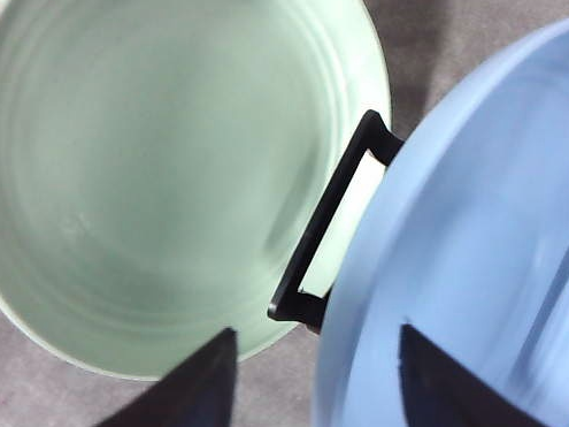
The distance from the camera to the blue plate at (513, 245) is 20.1 cm.
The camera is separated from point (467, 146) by 15.0 cm.
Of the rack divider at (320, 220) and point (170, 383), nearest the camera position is point (170, 383).
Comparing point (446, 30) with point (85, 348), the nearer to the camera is point (85, 348).
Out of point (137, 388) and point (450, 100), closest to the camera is point (450, 100).
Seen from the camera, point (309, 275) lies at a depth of 26.9 cm.
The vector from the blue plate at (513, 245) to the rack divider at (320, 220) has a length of 8.1 cm.
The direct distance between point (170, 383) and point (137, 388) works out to 25.3 cm.
